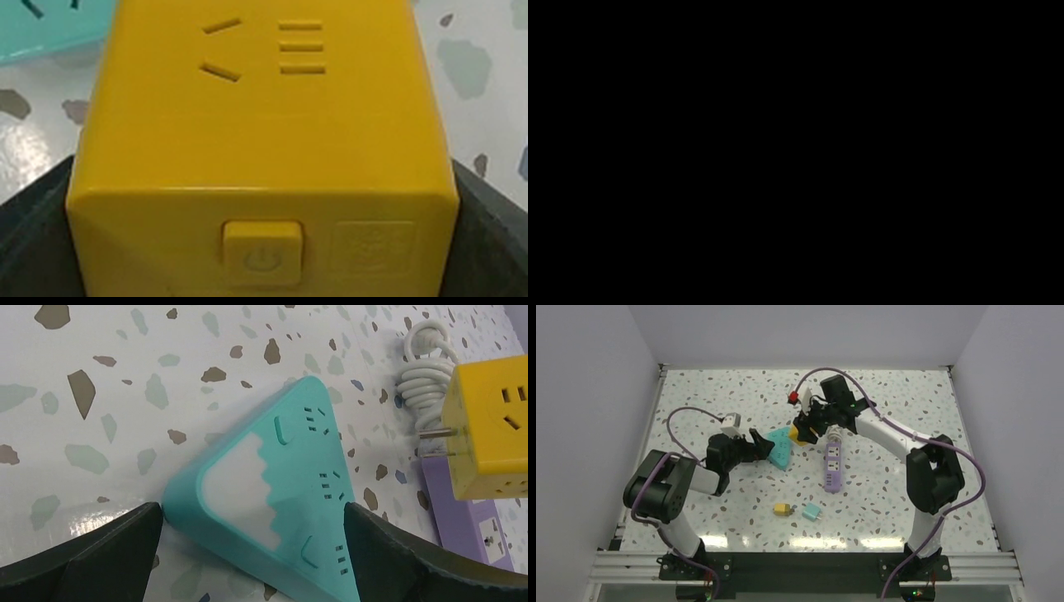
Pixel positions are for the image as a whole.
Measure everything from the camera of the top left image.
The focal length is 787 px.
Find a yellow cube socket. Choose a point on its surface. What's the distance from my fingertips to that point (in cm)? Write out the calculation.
Where the fingertips would meet: at (263, 174), depth ~ 14.9 cm
Yellow cube socket: at (259, 188), depth ~ 11.2 cm
Forward = object depth - fingertip depth = 11.2 - 14.9 = -3.7 cm
Right of the fingertips ~ 0.0 cm
Down from the fingertips ~ -0.2 cm
Distance = sqrt(forward**2 + right**2 + down**2) = sqrt((-3.7)**2 + 0.0**2 + (-0.2)**2) = 3.7 cm
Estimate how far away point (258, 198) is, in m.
0.113
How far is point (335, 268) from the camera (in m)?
0.120
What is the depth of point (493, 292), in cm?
10.1
